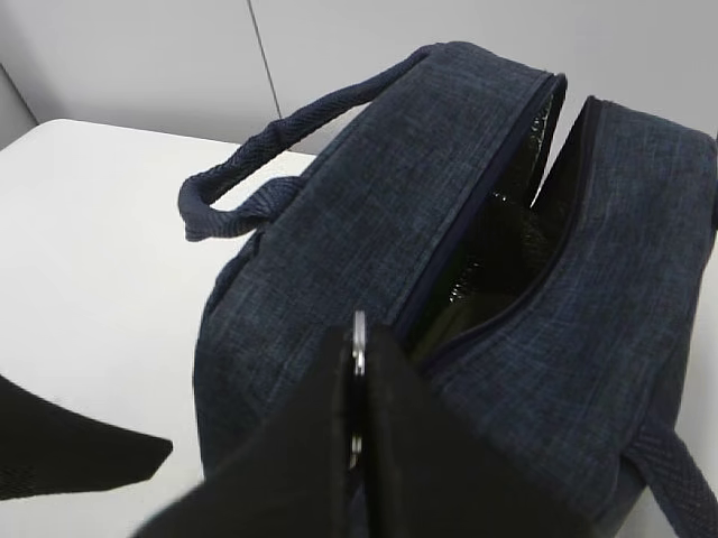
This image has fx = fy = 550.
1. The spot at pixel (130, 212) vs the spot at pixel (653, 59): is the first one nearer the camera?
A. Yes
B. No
B
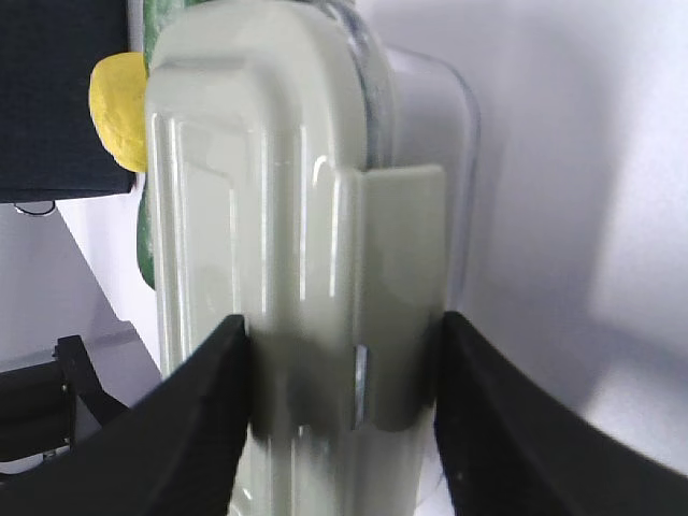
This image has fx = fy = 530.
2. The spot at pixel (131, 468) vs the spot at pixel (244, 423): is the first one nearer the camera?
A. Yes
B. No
A
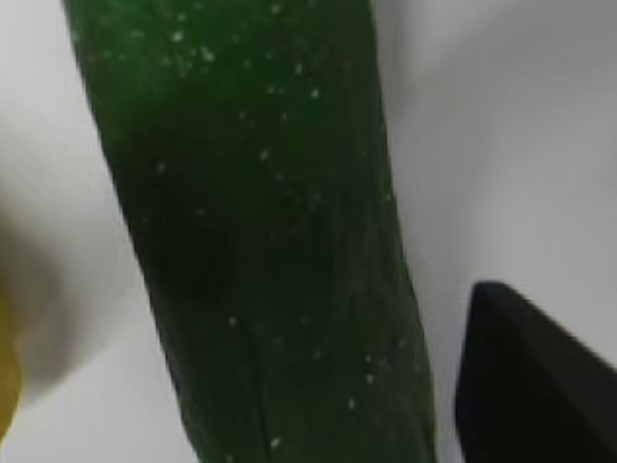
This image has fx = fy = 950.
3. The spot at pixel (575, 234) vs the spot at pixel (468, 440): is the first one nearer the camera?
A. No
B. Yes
A
